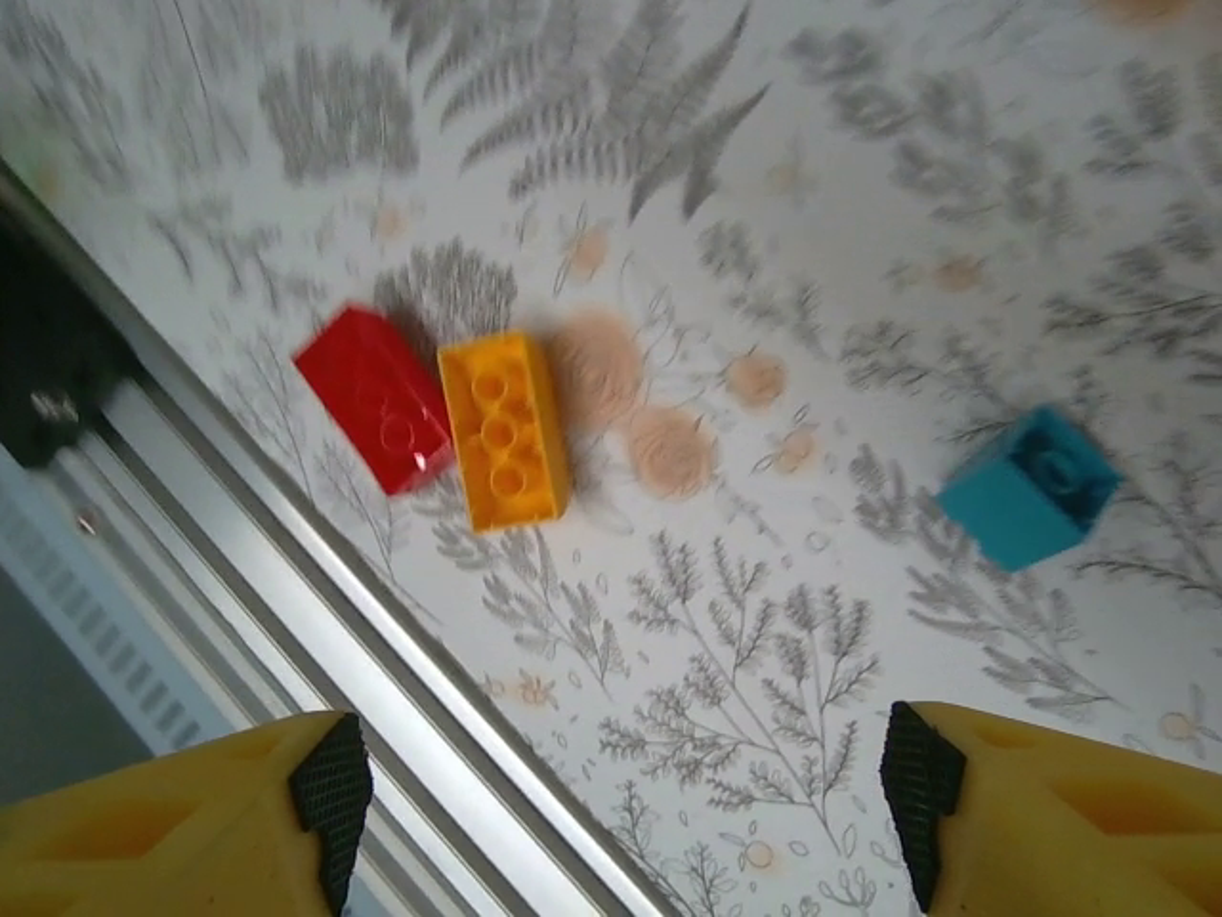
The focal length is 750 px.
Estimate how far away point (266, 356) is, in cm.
29.5
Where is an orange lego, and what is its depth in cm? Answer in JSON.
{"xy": [506, 430], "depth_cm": 24.9}
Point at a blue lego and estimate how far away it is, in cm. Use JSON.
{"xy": [1030, 488], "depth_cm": 20.1}
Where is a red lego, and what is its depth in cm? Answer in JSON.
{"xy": [377, 396], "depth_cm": 25.8}
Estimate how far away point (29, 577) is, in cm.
33.0
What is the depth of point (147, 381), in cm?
31.0
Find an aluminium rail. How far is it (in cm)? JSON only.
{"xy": [289, 575], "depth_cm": 29.6}
